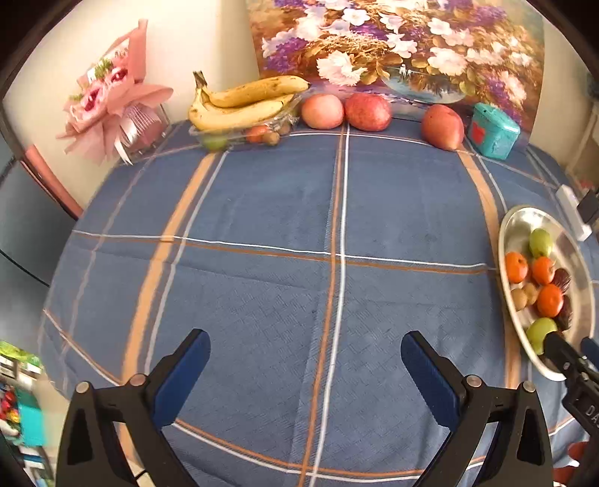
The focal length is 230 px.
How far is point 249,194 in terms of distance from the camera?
0.288 meters

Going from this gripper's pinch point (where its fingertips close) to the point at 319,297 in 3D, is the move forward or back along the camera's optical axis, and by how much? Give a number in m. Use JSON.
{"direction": "forward", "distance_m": 0.084}

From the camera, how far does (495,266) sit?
0.196 metres

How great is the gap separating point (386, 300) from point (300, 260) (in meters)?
0.094

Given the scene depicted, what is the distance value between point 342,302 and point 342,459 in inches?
5.80

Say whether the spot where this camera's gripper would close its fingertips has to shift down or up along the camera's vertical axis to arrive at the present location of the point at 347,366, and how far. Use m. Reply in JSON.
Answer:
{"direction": "down", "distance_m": 0.055}

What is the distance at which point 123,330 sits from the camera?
219 mm

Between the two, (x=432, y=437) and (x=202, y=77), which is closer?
(x=432, y=437)

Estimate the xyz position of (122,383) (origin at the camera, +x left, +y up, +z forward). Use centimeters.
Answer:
(22.2, -14.8, 18.6)

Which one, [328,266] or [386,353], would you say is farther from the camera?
[328,266]

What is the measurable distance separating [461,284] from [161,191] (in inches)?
17.91

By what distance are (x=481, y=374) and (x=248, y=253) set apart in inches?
10.87

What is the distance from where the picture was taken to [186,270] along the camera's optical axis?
0.247m

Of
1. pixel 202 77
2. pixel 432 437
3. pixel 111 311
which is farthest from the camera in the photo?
pixel 202 77

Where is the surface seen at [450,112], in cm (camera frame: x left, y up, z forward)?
(-23.3, 23.6, 24.8)

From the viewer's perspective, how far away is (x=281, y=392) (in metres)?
0.177

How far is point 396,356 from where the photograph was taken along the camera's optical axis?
17.9cm

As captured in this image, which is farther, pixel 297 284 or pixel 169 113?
pixel 169 113

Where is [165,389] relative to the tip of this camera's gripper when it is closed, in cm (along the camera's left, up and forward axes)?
(4.8, -0.9, -7.0)

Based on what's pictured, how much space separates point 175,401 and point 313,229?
0.701ft

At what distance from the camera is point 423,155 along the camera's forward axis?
28.4cm

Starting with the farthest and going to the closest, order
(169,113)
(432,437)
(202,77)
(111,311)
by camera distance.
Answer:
(169,113)
(202,77)
(111,311)
(432,437)

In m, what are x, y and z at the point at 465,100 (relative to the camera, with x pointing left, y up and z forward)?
(-0.304, 0.304, 0.267)

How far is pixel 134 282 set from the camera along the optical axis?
0.818 feet

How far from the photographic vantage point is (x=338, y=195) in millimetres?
267

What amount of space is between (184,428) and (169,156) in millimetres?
477

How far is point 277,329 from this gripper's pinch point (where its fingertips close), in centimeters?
8.2
